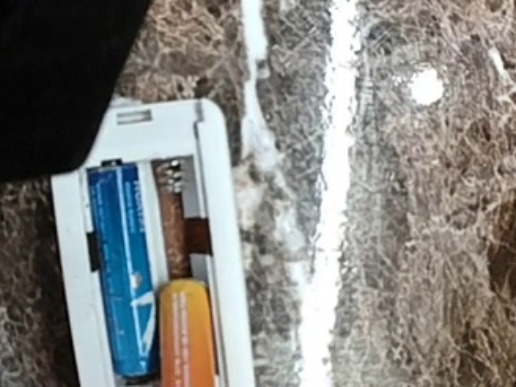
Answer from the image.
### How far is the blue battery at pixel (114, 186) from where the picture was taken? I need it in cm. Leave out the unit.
10.4

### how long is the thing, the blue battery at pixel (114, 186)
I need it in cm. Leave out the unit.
4.2

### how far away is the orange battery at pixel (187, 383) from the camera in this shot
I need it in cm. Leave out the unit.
9.3

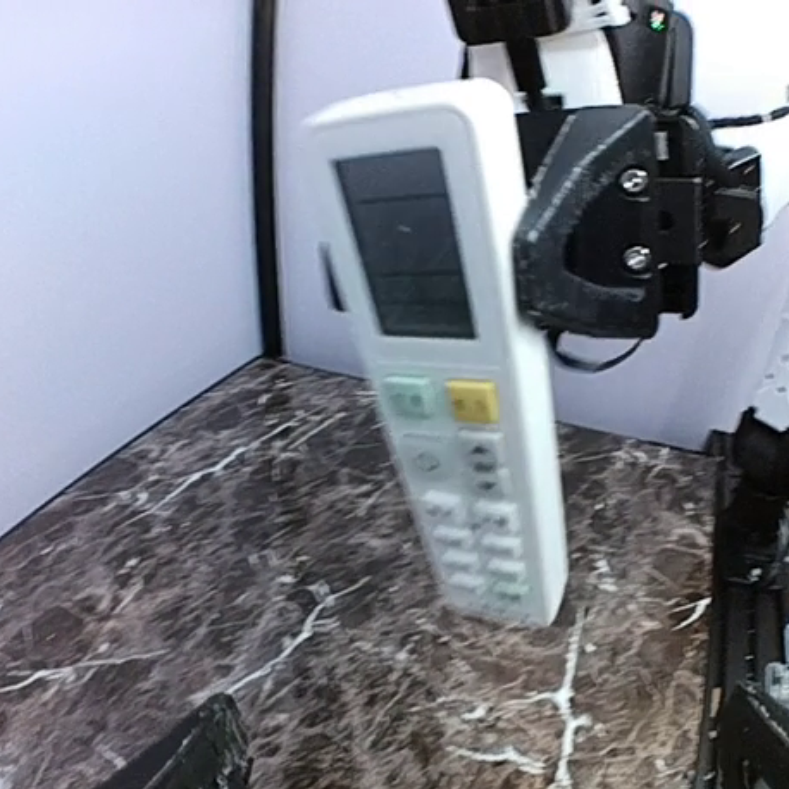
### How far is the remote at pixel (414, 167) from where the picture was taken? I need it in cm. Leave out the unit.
9.5

